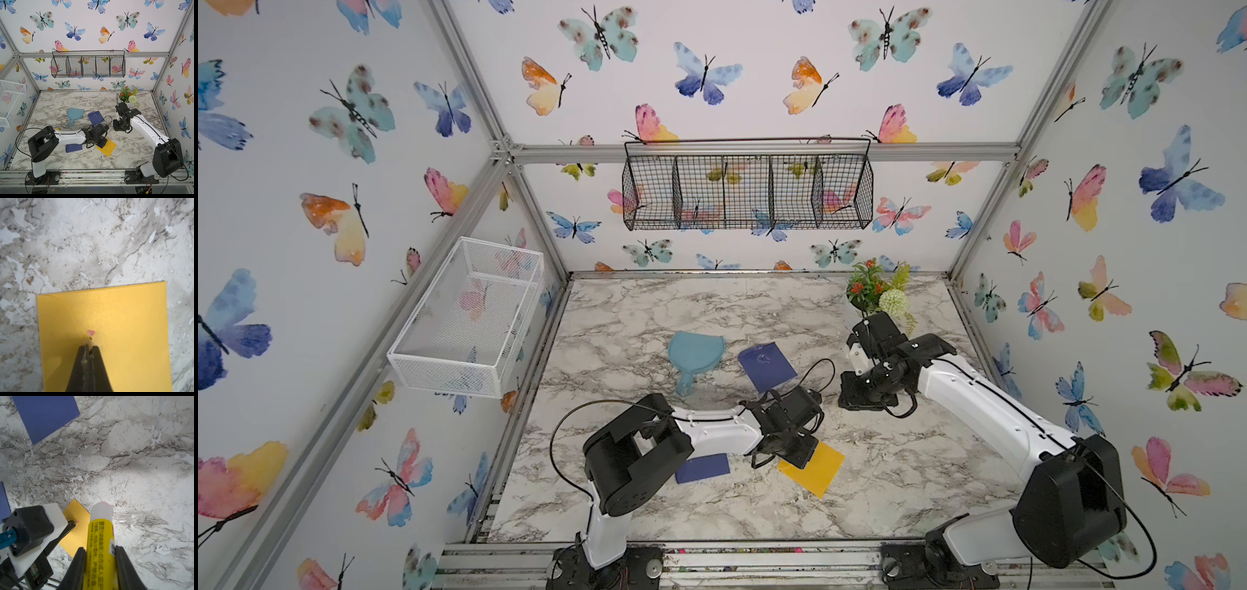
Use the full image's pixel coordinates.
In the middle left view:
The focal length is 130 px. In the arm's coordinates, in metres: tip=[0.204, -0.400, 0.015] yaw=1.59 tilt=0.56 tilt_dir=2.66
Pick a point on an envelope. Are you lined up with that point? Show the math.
Envelope: at (103, 320)
Where the gripper would land: (84, 349)
Error right in the picture ≈ 0.014 m
Error up in the picture ≈ 0.019 m
Picture right, in the arm's axes = (cos(yaw), sin(yaw)) = (cos(1.59), sin(1.59)) = (-0.019, 1.000)
Picture up, in the arm's axes = (-sin(yaw), cos(yaw)) = (-1.000, -0.019)
Move = error right * picture right + error up * picture up = 0.014 * (-0.019, 1.000) + 0.019 * (-1.000, -0.019) = (-0.019, 0.014) m
New position = tip + move = (0.204, -0.400) + (-0.019, 0.014) = (0.185, -0.386) m
Length of the move = sqrt((-0.019)^2 + 0.014^2) = 0.024 m
Lined up (within 0.02 m)? 0.024 >= 0.02, so no
